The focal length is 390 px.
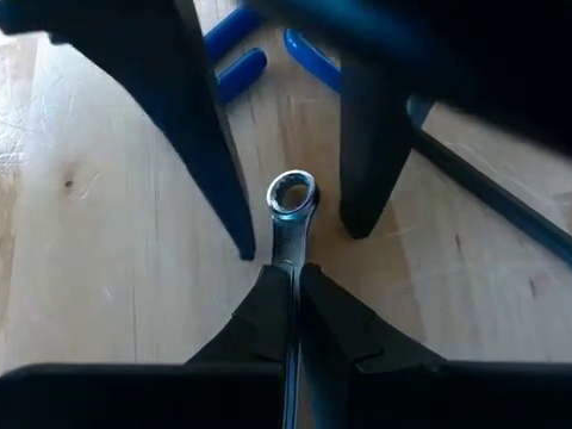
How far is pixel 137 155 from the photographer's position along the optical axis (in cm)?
11.1

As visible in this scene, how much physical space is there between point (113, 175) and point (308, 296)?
0.067 meters

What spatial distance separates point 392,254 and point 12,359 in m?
0.104

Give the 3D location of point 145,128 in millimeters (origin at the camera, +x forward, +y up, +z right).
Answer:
(114, 26, -42)

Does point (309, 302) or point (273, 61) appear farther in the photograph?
point (273, 61)

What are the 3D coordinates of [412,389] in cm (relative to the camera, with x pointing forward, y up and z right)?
(4.2, -1.9, 1.4)

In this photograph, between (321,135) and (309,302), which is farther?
(321,135)

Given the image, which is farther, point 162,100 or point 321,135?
point 321,135

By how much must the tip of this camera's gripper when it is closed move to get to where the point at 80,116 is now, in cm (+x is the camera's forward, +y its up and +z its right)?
(0.8, 5.1, -6.8)

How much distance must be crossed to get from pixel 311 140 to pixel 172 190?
4.1 cm

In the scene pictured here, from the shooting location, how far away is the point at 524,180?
0.096 m

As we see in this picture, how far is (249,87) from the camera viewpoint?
0.113m

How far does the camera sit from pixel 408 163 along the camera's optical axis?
0.101 m

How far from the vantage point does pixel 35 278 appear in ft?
0.341

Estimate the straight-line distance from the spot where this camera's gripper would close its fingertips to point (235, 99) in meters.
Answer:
0.056

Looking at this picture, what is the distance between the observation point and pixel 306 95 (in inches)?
4.32

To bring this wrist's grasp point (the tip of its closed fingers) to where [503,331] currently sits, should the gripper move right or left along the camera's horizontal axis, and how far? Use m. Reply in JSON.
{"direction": "right", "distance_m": 0.045}

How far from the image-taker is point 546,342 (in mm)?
87

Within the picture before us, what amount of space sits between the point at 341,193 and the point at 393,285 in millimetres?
26

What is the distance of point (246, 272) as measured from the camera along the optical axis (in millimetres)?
99

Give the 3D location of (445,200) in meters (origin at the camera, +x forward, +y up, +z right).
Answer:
(0.097, 0.003, 0.039)

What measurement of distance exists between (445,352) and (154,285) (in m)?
0.072

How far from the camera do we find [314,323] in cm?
8.0

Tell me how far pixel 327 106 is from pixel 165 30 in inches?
2.01
